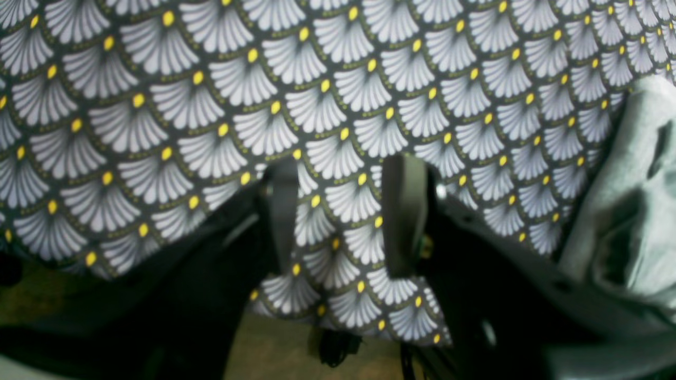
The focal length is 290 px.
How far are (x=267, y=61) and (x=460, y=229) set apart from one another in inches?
4.88

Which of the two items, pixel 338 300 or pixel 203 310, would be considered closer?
pixel 203 310

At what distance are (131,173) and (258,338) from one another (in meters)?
1.047

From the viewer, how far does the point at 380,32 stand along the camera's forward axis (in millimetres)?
153

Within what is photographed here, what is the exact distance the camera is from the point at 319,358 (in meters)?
1.062

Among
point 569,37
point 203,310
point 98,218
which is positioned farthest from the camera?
point 569,37

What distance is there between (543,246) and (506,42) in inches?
5.18

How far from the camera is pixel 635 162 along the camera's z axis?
16.9cm

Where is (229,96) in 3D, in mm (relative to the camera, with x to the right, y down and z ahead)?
(-57, -48, 144)

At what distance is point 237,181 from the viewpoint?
0.490 feet

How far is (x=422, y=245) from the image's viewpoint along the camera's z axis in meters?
0.089

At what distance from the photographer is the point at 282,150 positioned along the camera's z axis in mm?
151

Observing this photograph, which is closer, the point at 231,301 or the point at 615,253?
the point at 231,301

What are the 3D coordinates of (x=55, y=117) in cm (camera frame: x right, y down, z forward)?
(-13.2, -3.4, 12.9)

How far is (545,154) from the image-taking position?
0.592 feet

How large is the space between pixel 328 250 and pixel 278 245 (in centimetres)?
7.2

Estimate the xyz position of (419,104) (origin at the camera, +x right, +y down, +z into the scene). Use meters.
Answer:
(0.043, -0.050, 0.162)

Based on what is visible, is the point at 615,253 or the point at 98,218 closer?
the point at 98,218

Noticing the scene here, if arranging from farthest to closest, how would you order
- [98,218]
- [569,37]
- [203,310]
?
1. [569,37]
2. [98,218]
3. [203,310]

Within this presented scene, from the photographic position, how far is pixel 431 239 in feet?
0.290

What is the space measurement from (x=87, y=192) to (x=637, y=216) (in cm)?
30.4

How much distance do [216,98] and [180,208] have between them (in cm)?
5.8

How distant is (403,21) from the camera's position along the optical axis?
15.5 centimetres
